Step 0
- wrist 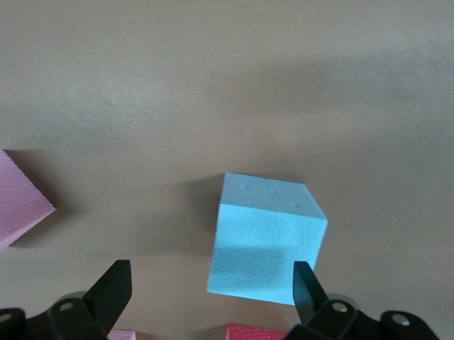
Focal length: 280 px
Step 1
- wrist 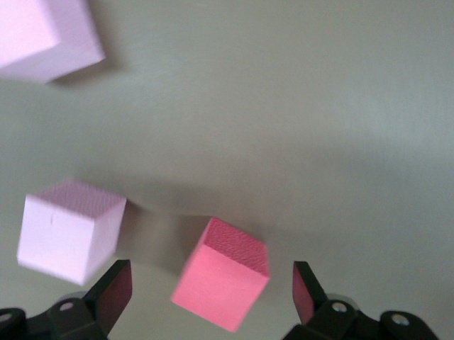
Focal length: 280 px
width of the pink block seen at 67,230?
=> It measures about 8.6 cm.
